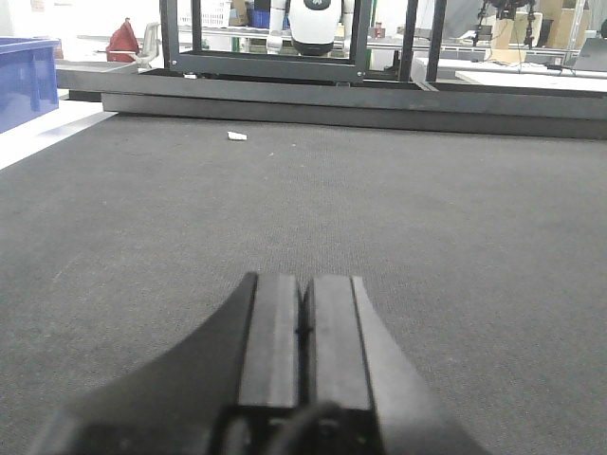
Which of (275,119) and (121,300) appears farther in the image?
(275,119)

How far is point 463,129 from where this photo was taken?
95.0 cm

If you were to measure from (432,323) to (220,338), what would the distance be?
0.299m

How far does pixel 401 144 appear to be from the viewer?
2.777 ft

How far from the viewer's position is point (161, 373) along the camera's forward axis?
7.6 centimetres

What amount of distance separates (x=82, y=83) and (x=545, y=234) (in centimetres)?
86.3

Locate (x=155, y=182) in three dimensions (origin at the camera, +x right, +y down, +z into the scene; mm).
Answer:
(-177, -31, 609)

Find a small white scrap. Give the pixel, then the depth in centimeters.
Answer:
(235, 136), 82.3 centimeters

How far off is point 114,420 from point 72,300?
0.336 metres

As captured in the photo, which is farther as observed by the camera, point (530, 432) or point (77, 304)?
point (77, 304)

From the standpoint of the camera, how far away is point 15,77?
2.706ft

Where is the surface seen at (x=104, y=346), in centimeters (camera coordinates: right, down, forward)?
(-12.4, 9.3, 31.3)

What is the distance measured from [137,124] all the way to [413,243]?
0.618m

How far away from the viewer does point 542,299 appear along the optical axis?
1.296 feet

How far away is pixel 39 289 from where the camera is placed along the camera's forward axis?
372 mm

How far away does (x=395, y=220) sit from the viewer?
532mm

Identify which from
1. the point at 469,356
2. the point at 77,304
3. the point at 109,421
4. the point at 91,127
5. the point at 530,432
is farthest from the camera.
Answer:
the point at 91,127

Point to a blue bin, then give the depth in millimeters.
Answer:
(27,80), 860 millimeters

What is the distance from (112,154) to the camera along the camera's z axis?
0.714 meters
